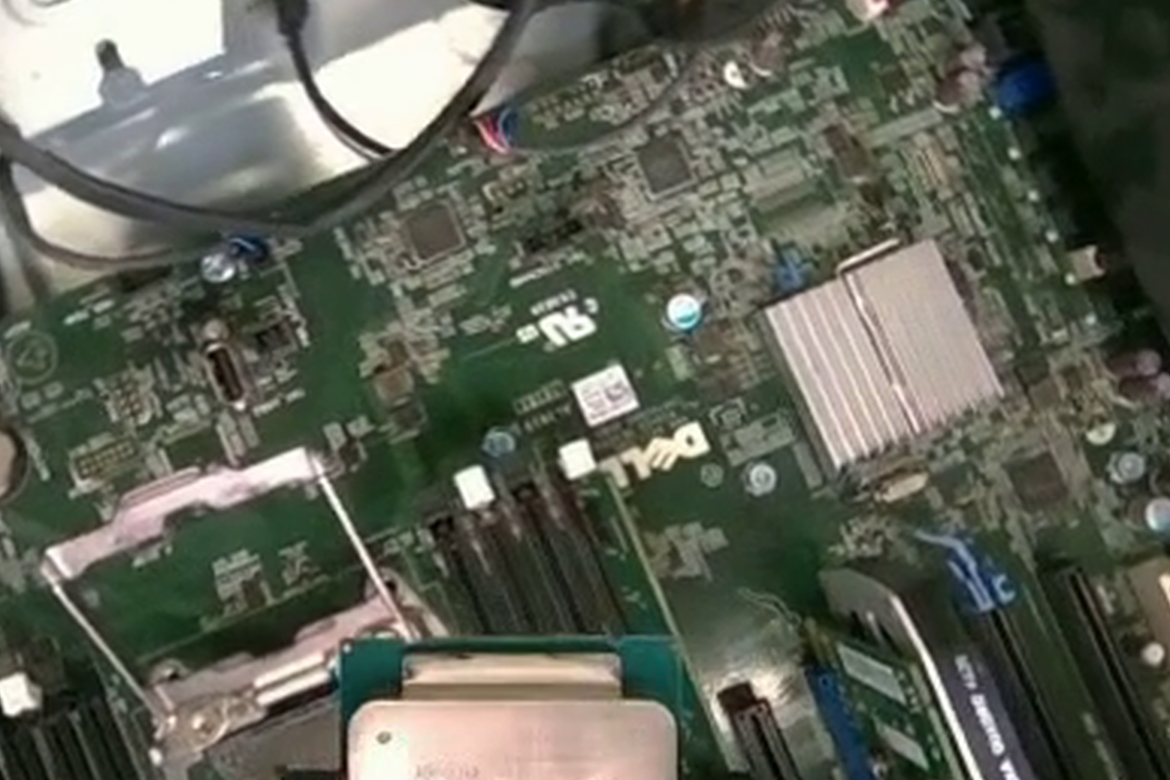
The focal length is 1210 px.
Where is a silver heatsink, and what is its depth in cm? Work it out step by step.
Position in the image: (884, 349)
Endpoints: (798, 393), (968, 315)
Apparent size = sqrt((968 - 798)**2 + (393 - 315)**2) = 187 px
True size ~ 4.4 cm
Depth = focal length * true size / apparent size = 1210 * 4.4 / 187 = 28.5 cm
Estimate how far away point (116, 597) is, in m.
0.29
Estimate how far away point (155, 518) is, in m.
0.29
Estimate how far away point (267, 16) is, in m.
0.31
